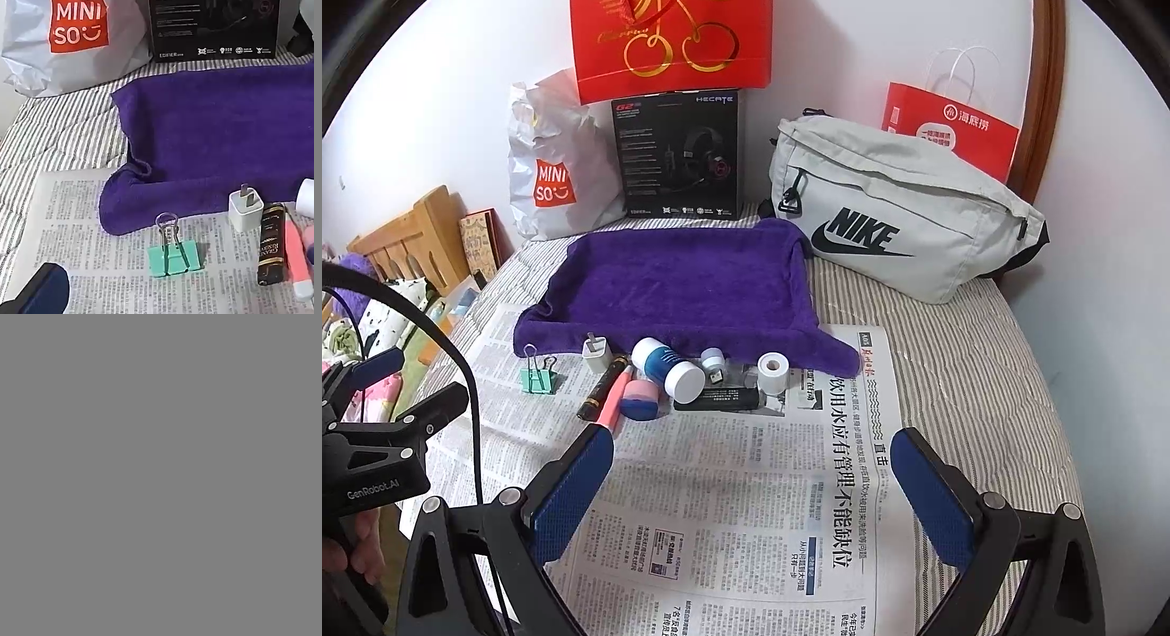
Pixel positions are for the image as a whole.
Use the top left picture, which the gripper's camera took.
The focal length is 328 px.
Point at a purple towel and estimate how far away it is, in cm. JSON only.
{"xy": [254, 128], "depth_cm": 39.9}
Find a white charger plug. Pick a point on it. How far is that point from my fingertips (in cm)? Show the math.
Where the fingertips would meet: at (205, 258), depth ≈ 13.1 cm
White charger plug: at (246, 210), depth ≈ 28.5 cm
Forward = object depth - fingertip depth = 28.5 - 13.1 = 15.4 cm
Right of the fingertips ≈ 3.6 cm
Down from the fingertips ≈ -0.1 cm
Distance = √(forward² + right² + down²) = √(15.4² + 3.6² + (-0.1)²) = 15.8 cm
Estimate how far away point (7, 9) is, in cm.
37.4
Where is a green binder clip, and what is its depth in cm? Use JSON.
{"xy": [174, 256], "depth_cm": 27.2}
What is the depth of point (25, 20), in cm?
39.0
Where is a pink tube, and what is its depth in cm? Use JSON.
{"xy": [300, 261], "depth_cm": 26.1}
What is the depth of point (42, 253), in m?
0.284
